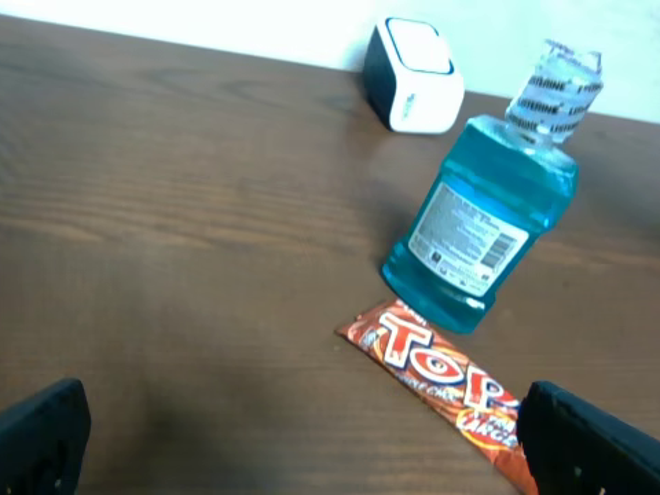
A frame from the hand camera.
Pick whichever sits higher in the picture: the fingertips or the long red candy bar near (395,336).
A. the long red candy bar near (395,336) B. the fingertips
A. the long red candy bar near (395,336)
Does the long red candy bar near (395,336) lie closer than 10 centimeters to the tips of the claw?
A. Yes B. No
B. No
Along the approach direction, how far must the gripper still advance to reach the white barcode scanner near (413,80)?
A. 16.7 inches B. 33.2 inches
A. 16.7 inches
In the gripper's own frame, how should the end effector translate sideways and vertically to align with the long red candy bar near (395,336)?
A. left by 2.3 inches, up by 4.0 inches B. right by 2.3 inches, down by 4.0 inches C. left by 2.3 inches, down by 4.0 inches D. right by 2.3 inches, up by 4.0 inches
B. right by 2.3 inches, down by 4.0 inches
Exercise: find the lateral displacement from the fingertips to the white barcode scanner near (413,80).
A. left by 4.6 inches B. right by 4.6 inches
B. right by 4.6 inches
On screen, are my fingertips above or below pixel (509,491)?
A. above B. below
A. above
